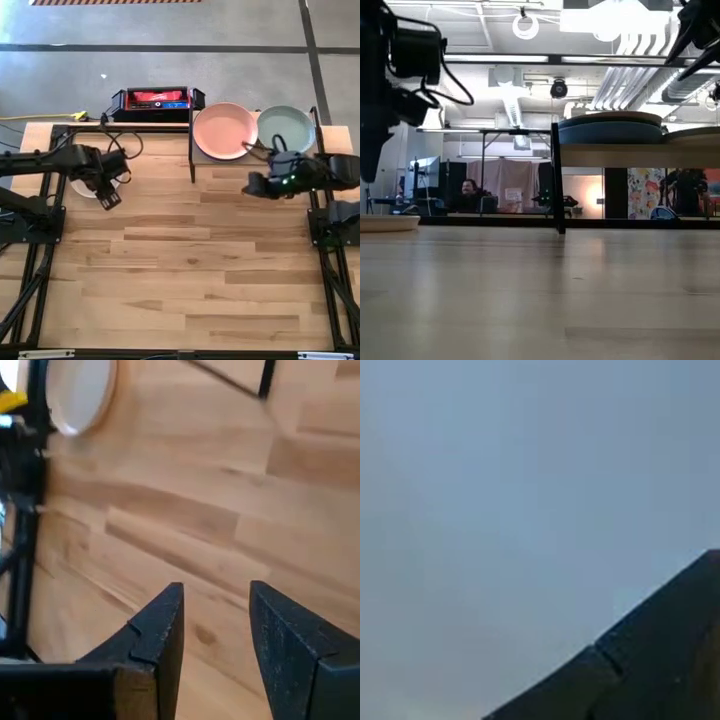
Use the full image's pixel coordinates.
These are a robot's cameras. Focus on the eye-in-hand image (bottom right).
What's the range from the camera to the point at (640, 590)? [millimeters] Reply in plain English. -> Depth: 198 mm.
Is it the case that the point at (716, 394) lies farther from the camera than the cream plate at (460, 375)? -> nope
need distance the cream plate at (460, 375) to the point at (640, 590)
[millimeters] Reply in plain English. -> They're about 70 mm apart.
Give me the depth of the point at (427, 484). [millimeters] Reply in plain English. -> Approximately 214 mm.
The point at (574, 569) is how far from the camera? [millimeters] Reply in plain English. -> I'd say 204 mm.
I need the actual distance from the point at (588, 443) to the point at (427, 484), not the on-screen one. [millimeters] Reply in plain English. -> Somewhere around 46 mm.
Tell me how far into the scene the point at (588, 443) sits, measured from the camera. [millimeters] Reply in plain English. -> Close to 192 mm.
Depth of the point at (695, 524) from the viewer? [millimeters] Reply in plain English. -> I'd estimate 185 mm.
